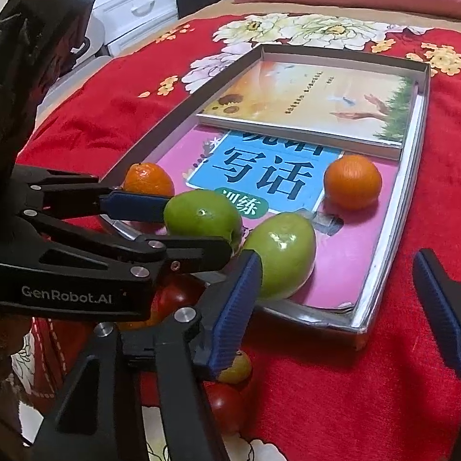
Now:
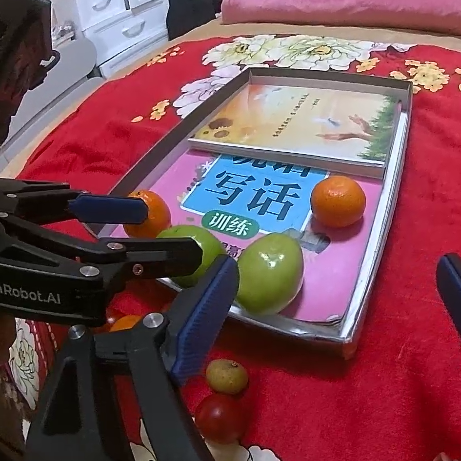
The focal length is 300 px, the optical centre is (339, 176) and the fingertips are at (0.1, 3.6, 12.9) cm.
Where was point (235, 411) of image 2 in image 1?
[237, 402]
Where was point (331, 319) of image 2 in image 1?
[343, 307]
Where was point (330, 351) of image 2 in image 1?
[340, 341]
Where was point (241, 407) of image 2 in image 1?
[243, 398]
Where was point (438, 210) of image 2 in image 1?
[456, 195]
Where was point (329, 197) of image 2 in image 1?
[344, 178]
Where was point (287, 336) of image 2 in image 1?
[296, 324]
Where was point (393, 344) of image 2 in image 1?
[406, 335]
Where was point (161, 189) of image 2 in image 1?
[166, 164]
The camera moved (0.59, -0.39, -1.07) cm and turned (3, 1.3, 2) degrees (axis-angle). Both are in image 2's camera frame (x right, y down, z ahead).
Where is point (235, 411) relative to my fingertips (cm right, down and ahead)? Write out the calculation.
In image 1: (237, 402)
Lens distortion: too large to triangulate
Estimated depth ≈ 11.4 cm
Right of the camera ≈ -5.5 cm
Down from the camera ≈ 12.3 cm
Offset = (right, down, depth) − fingertips = (-5.5, 12.3, 11.4) − (0.1, 3.6, 12.9) = (-5.6, 8.7, -1.5) cm
Between the fingers? no
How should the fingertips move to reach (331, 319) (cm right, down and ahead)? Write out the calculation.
In image 1: (343, 307)
Lens distortion: too large to triangulate
Estimated depth ≈ 15.7 cm
Right of the camera ≈ -0.5 cm
Down from the camera ≈ 8.2 cm
Offset = (right, down, depth) − fingertips = (-0.5, 8.2, 15.7) − (0.1, 3.6, 12.9) = (-0.6, 4.6, 2.8) cm
Between the fingers? no
